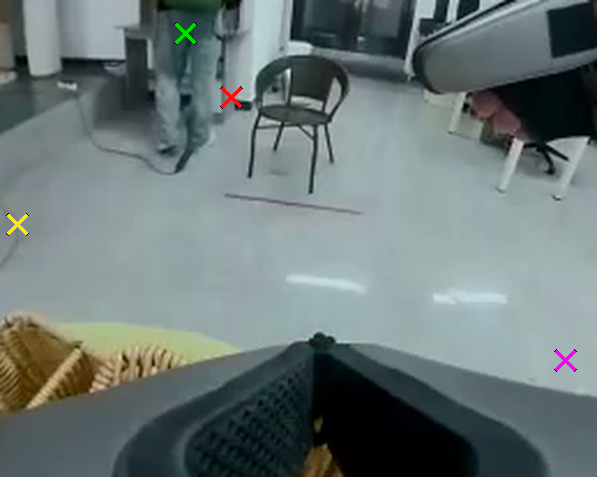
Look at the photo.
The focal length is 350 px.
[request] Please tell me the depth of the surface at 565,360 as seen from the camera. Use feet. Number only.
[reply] 3.8
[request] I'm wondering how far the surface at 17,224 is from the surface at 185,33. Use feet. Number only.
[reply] 4.5
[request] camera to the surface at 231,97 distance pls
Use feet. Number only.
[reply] 9.3
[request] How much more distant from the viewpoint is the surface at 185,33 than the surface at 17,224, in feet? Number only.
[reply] 1.1
